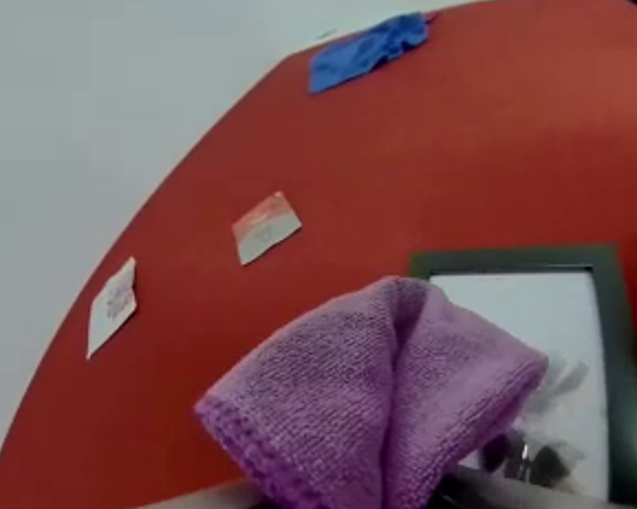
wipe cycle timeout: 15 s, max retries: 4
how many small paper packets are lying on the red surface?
There are two small packets on the red surface.

From this vantage point, how far off is the cloth at (378, 399)? Use a full sentence.
The cloth at (378, 399) is at a depth of 84 millimetres.

Measure the straight-line distance from the cloth at (378, 399) to the spot at pixel (175, 135). Use a full sentence.
Between the cloth at (378, 399) and the spot at pixel (175, 135), the distance is 639 millimetres.

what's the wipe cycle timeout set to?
The wipe cycle timeout is 15 s.

Does the spot at pixel (199, 479) sit beyond the 90 millimetres mark from the camera?
yep

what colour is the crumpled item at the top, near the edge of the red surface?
Blue

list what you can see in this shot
A purple cloth, a crumpled blue cloth-like item, two small packets and a dark-framed white panel on a red surface.

